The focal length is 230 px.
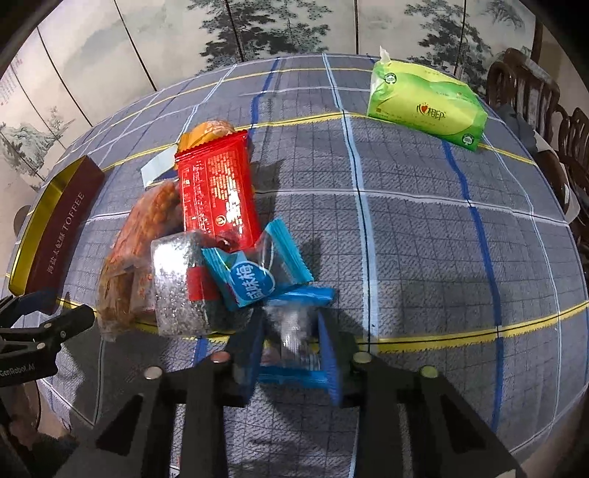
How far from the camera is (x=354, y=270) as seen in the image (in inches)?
5.42

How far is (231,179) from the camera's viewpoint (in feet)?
0.47

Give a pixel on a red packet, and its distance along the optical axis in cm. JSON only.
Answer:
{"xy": [214, 195], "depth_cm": 14.5}

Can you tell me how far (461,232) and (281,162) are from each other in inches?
6.35

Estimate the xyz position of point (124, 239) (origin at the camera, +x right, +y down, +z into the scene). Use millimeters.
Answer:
(-117, -11, 129)

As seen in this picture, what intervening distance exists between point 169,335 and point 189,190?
100 millimetres

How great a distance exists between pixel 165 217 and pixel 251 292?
0.09 meters

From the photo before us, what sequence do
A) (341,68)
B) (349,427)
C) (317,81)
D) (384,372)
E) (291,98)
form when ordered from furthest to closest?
(341,68)
(317,81)
(291,98)
(349,427)
(384,372)

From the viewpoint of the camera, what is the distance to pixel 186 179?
0.488 feet

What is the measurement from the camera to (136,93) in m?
0.73

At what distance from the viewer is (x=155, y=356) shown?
5.01 inches

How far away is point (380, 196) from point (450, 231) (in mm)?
62

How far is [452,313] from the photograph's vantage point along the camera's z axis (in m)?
0.12

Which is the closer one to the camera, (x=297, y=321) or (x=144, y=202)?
(x=297, y=321)

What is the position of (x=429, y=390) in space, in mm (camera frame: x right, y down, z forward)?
(45, 44, 53)

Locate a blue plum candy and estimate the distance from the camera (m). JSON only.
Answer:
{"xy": [254, 279], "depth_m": 0.117}

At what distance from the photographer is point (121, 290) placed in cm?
13.1

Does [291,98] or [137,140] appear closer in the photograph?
[291,98]

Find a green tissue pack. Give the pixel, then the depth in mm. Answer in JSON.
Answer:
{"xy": [423, 103], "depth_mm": 158}

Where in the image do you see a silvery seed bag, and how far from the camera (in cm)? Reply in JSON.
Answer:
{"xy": [180, 287], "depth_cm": 11.2}

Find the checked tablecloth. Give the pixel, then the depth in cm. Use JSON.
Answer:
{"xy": [442, 257], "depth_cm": 13.2}

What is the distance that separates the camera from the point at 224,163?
14.6 centimetres
